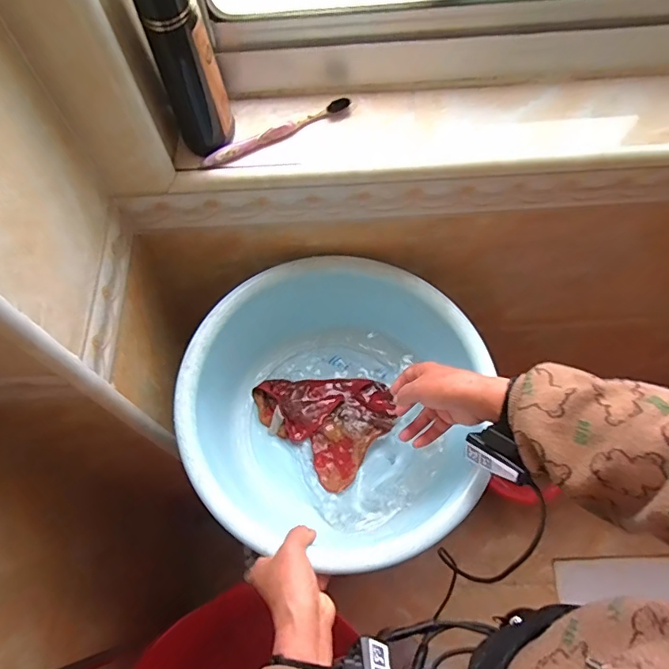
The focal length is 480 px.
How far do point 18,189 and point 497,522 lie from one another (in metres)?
1.215

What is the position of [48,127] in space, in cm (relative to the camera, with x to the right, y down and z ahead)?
(-25.5, -18.5, 43.2)

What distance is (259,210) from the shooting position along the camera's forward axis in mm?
581

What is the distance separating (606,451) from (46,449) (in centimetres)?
63.4

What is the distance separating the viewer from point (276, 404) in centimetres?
67.7

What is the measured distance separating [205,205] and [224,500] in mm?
335

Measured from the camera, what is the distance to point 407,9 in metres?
0.522

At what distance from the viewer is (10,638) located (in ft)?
1.931

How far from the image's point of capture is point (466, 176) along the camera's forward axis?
0.543 metres

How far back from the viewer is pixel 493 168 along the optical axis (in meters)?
0.540

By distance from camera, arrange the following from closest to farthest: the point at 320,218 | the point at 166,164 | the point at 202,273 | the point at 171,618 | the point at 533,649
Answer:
the point at 533,649 → the point at 166,164 → the point at 320,218 → the point at 202,273 → the point at 171,618

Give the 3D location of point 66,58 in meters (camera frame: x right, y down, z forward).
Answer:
(-0.228, -0.236, 0.413)

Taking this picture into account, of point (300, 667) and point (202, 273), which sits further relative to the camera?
point (202, 273)

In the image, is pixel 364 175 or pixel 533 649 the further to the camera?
pixel 364 175

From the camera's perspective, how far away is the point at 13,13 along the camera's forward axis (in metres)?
0.372

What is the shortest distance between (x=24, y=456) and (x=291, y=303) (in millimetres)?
399

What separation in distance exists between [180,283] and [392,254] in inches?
12.12

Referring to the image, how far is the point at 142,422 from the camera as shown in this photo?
0.597 m

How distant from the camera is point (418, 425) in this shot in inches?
23.30

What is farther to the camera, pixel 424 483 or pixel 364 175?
pixel 424 483

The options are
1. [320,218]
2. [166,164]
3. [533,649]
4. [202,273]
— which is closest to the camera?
[533,649]

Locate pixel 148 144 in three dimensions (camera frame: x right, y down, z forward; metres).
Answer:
(-0.191, -0.195, 0.497)

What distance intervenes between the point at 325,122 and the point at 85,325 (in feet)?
1.125
